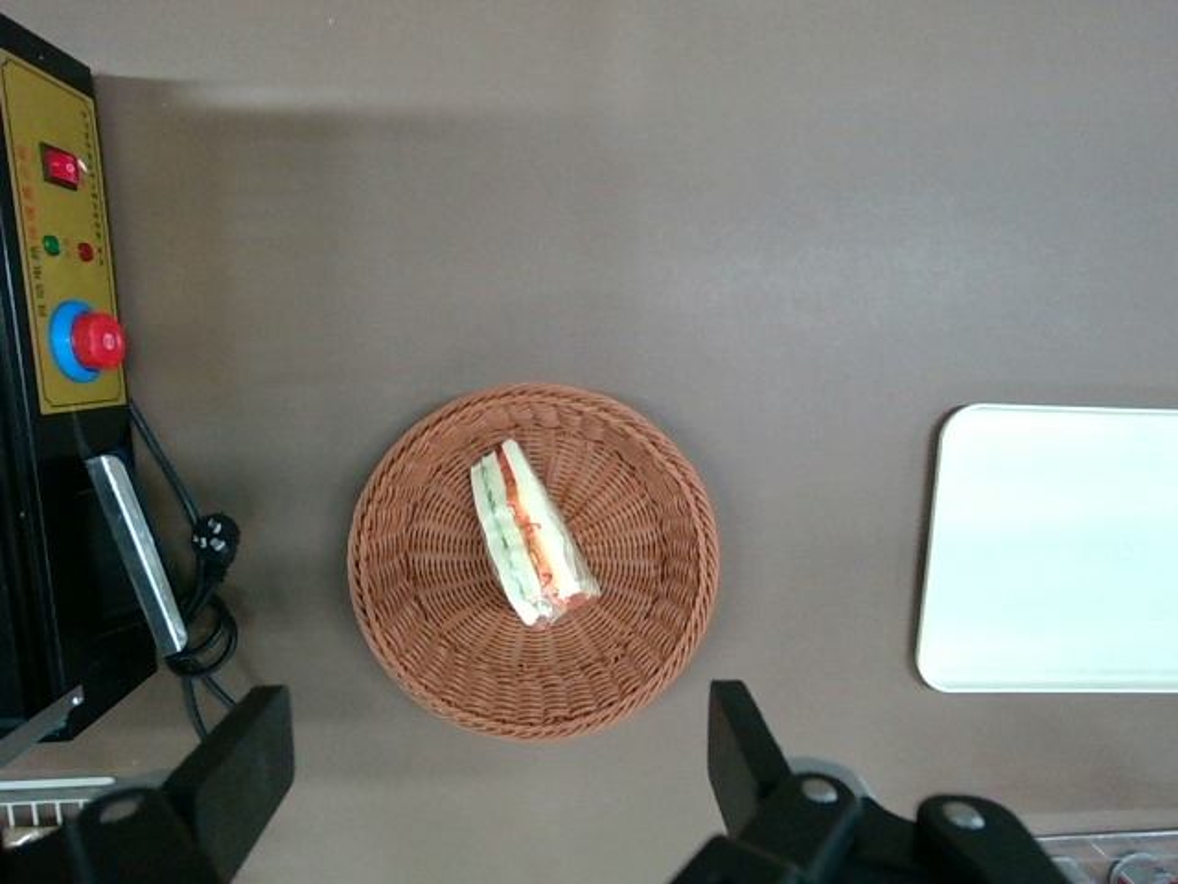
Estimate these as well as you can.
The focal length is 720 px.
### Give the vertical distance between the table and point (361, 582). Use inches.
2 inches.

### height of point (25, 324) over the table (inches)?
5 inches.

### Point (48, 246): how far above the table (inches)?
3 inches.

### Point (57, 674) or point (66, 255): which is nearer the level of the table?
Point (66, 255).

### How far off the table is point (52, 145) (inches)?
3 inches.

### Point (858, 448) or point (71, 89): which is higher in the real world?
Point (71, 89).

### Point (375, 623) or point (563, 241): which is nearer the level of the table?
Point (563, 241).

